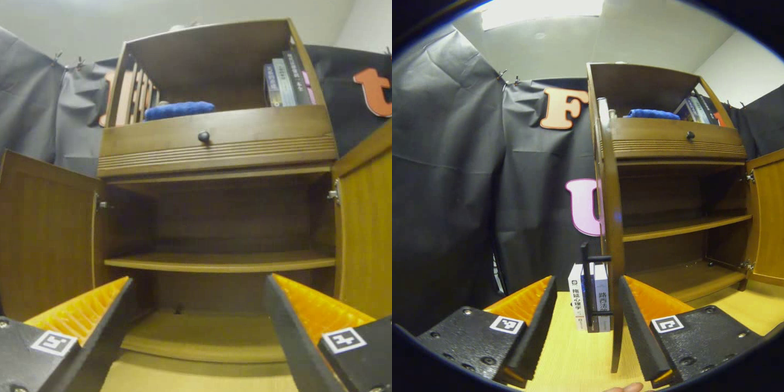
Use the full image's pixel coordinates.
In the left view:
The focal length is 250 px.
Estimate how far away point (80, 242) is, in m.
0.50
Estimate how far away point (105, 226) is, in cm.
59.0
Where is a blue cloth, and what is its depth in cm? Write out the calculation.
Position in the image: (178, 109)
Endpoints: (144, 114), (213, 104)
Apparent span = √((213 - 144)² + (114 - 104)²) = 70 px
Actual span ≈ 18.0 cm
Depth = focal length · actual span / apparent span = 250 · 18.0 / 70 = 64.3 cm
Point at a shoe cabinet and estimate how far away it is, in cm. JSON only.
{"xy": [215, 148], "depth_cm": 53.6}
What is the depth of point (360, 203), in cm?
34.3
